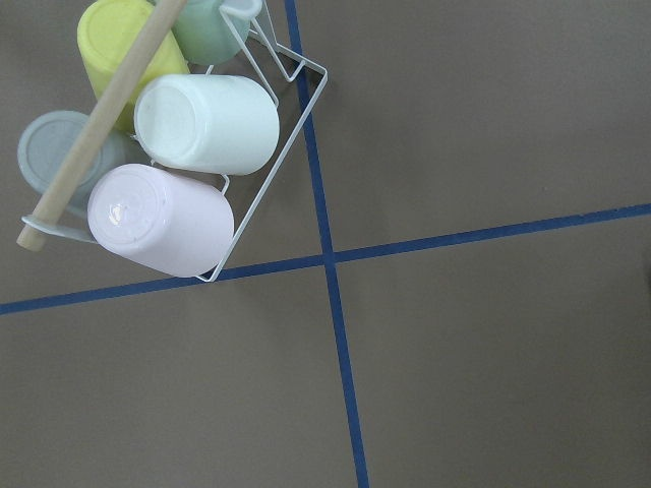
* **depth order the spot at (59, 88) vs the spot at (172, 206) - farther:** the spot at (59, 88)
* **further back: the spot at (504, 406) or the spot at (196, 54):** the spot at (504, 406)
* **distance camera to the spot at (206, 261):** 34 centimeters
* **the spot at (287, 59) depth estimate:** 46 centimeters
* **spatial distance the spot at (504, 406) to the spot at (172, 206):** 33 centimeters
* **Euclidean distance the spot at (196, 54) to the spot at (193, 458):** 35 centimeters
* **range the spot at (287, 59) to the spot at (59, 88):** 23 centimeters
